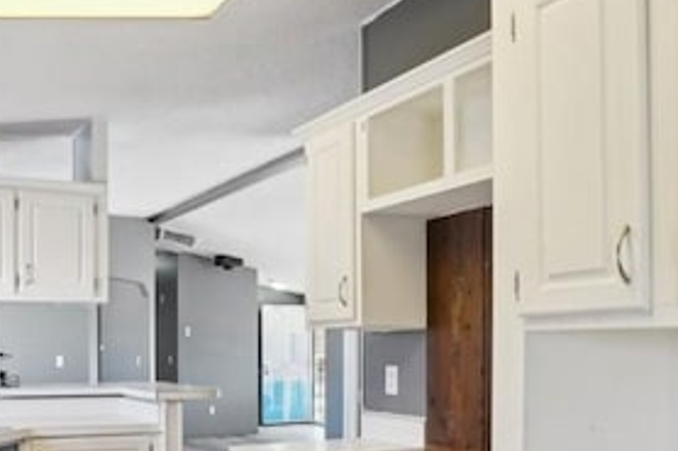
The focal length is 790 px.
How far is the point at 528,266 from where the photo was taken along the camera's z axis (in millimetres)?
1885

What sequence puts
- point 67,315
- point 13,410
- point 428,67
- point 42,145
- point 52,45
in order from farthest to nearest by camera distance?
point 67,315, point 42,145, point 13,410, point 52,45, point 428,67

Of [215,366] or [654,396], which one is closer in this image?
[654,396]

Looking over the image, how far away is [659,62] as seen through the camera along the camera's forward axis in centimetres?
168

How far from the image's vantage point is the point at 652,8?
5.59ft

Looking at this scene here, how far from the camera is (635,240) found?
5.50 ft

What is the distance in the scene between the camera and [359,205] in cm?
289

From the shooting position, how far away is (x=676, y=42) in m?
1.65

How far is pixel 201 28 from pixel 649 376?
6.77ft

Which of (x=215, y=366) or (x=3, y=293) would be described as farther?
(x=215, y=366)

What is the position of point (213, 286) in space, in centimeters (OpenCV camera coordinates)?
(-166, 80, 1020)

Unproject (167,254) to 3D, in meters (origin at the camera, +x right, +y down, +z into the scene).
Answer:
(-2.21, 0.37, 9.91)

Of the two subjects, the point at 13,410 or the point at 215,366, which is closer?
the point at 13,410

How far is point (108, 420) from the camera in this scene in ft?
12.2

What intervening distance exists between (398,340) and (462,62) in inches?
44.4

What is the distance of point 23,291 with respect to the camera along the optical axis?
3889mm

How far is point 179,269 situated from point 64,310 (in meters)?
4.25

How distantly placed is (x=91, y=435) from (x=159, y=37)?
1.85m

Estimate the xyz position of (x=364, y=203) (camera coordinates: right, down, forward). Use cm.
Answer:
(7, -7, 287)

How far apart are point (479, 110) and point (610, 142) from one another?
0.93 metres

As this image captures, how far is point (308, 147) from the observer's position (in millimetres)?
3154

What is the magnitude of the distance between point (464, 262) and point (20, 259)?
7.58 ft

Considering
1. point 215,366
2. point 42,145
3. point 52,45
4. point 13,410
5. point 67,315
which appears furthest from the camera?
point 215,366
